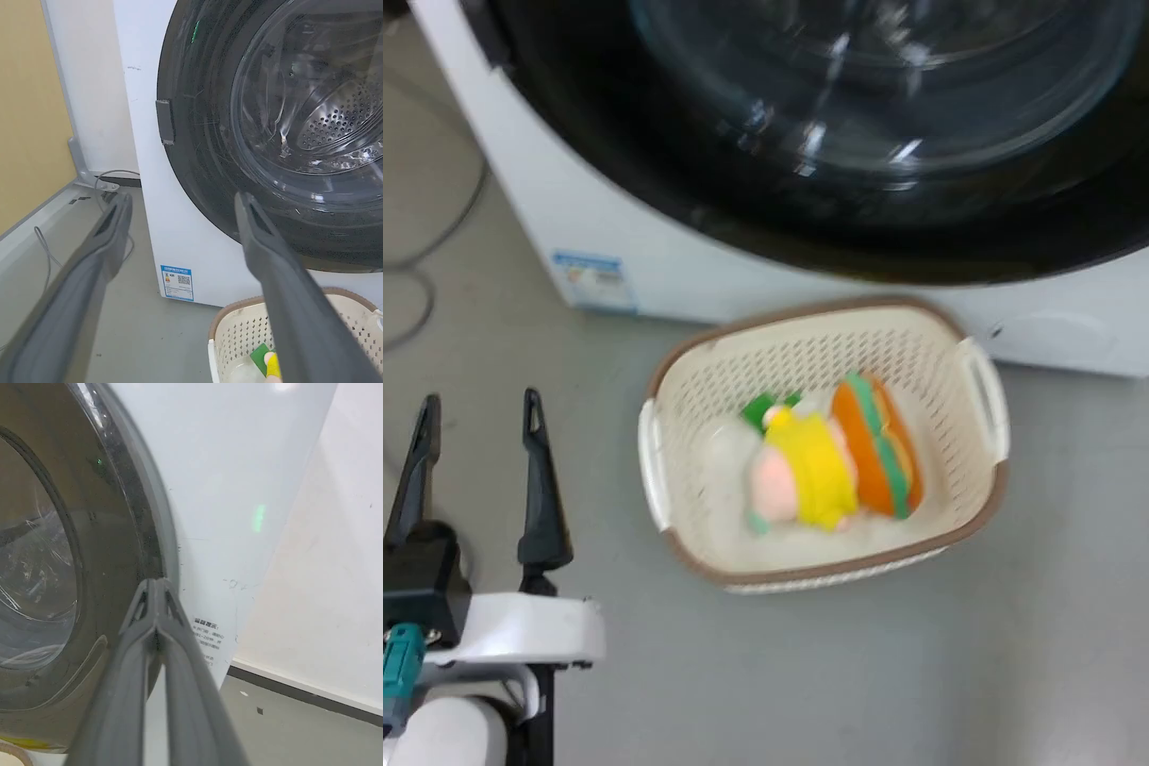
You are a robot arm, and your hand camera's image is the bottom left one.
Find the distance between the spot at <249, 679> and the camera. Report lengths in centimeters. I'd say 87 centimeters.
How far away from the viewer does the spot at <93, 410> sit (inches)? Its depth is about 7 inches.
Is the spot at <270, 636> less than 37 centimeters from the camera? No
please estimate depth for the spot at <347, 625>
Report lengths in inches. The spot at <347, 625> sits about 30 inches away.
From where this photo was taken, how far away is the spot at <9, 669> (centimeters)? I'd estimate 30 centimeters.
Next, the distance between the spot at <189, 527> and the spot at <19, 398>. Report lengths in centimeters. Roughly 16 centimeters.
